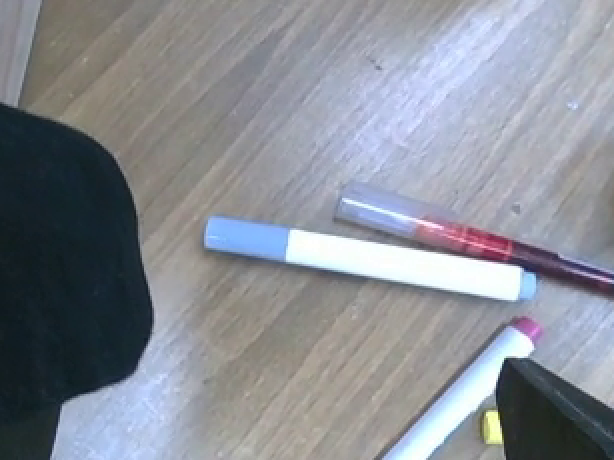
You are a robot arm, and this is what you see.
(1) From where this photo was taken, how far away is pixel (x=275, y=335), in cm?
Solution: Its depth is about 29.3 centimeters.
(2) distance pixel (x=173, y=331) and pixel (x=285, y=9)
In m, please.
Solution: About 0.130 meters.
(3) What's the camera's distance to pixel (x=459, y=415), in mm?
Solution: Approximately 282 millimeters.
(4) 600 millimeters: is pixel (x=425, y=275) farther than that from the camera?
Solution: no
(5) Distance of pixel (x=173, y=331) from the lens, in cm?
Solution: It's roughly 29.2 centimeters from the lens.
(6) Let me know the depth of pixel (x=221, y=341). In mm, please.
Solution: I'd estimate 292 millimeters.
